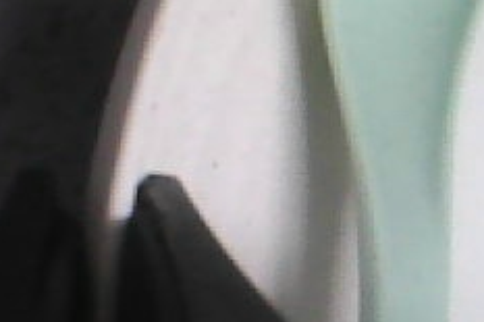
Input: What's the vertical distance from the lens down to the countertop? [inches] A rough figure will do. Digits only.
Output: 6
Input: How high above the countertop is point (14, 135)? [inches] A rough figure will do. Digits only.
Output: 0
